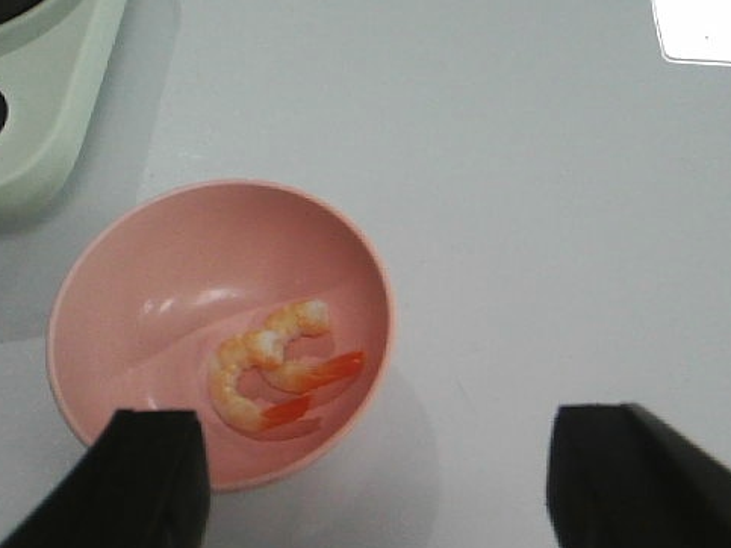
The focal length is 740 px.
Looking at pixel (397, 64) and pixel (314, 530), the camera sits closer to pixel (314, 530).
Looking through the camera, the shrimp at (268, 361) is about 323 mm away.
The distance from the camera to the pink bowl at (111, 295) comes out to 316 mm.
